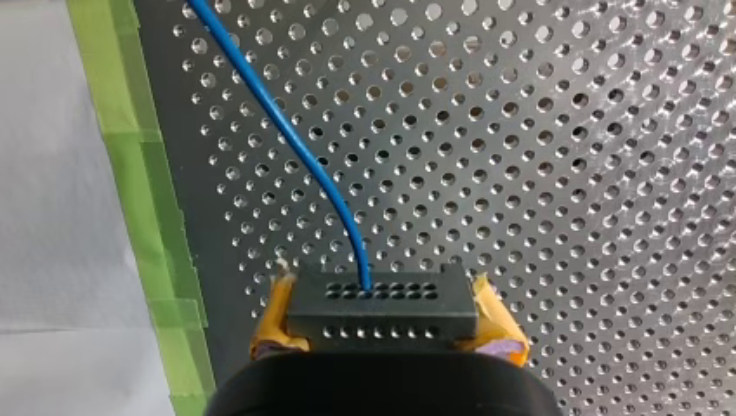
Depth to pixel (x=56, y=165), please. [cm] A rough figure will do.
36 cm
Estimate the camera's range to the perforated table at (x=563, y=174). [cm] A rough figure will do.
33 cm
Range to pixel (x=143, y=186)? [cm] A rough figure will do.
36 cm
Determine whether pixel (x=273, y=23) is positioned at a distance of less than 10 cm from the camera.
no
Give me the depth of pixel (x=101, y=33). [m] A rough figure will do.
0.32 m
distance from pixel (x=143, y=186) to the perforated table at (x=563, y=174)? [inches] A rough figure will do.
11 in
